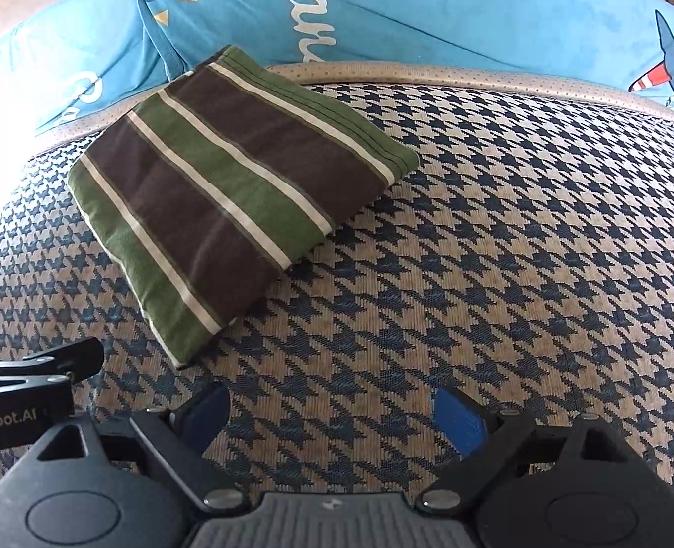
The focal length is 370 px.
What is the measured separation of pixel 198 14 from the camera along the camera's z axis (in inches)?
11.45

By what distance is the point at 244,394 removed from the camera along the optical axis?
6.93 inches

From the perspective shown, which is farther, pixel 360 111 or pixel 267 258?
pixel 360 111

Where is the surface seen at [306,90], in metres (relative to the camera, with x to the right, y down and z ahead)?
(-0.021, -0.131, 0.241)

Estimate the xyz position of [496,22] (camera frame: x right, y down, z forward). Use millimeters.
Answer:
(168, -270, 300)

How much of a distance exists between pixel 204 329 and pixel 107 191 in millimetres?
140

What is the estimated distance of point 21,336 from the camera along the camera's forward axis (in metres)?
0.201

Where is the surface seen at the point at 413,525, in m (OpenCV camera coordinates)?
(0.012, 0.039, 0.047)

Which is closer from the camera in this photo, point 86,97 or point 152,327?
point 152,327

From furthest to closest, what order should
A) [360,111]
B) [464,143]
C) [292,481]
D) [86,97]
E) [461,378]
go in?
[86,97] → [360,111] → [464,143] → [461,378] → [292,481]

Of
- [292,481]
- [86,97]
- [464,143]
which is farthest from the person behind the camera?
[86,97]

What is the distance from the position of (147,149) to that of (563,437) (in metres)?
0.278

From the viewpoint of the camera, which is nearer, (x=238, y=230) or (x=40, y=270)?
(x=238, y=230)

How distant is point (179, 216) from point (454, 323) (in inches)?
6.63

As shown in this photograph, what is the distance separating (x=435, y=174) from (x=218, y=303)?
16.6cm

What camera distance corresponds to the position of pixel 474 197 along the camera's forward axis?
0.234 metres

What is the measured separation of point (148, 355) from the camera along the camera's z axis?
19.2 cm

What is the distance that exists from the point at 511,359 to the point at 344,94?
0.260 meters

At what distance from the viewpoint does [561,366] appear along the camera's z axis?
0.170 metres

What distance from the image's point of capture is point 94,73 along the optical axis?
316mm

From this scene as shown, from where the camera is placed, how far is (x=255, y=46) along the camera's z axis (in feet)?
1.052

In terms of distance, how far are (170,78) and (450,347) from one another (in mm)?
372

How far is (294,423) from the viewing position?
167mm
